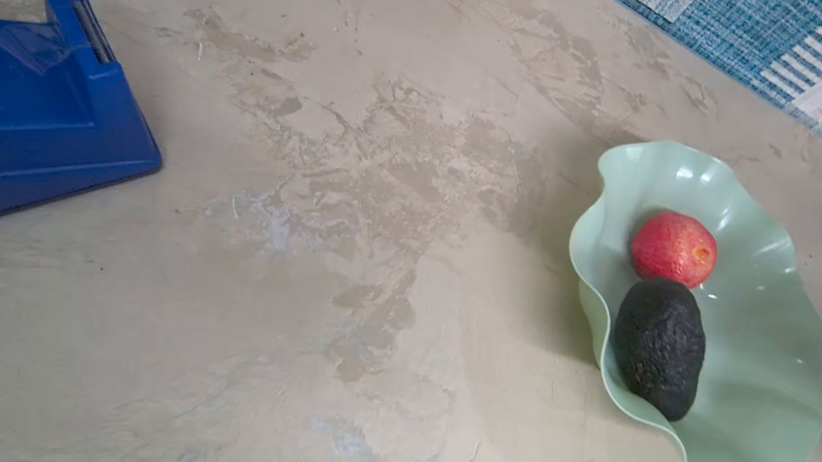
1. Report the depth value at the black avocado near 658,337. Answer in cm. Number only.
29.7
